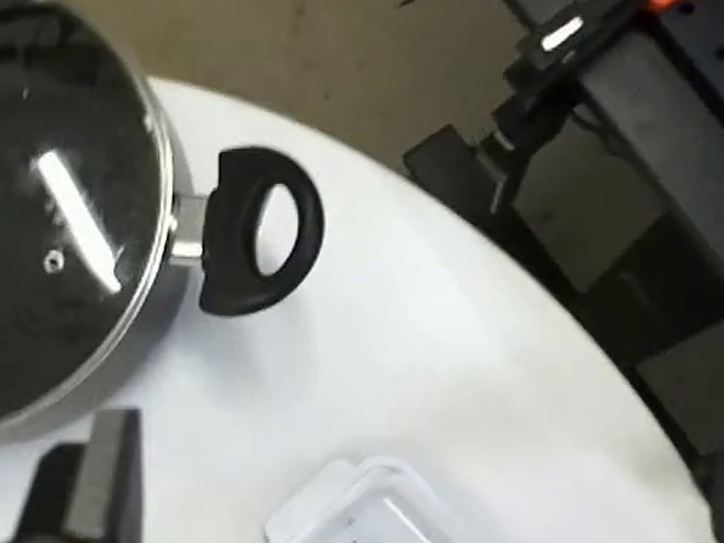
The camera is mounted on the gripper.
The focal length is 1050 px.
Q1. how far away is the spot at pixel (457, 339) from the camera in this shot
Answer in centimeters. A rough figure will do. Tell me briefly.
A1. Measured from the camera, the spot at pixel (457, 339) is 58 centimeters away.

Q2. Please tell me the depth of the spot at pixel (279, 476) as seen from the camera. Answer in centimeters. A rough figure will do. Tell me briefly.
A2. The spot at pixel (279, 476) sits 57 centimeters from the camera.

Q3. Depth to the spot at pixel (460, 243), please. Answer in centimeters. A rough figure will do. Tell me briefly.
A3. The distance from the camera to the spot at pixel (460, 243) is 60 centimeters.

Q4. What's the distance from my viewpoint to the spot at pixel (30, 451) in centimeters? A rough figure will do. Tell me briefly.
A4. The spot at pixel (30, 451) appears at a camera distance of 59 centimeters.

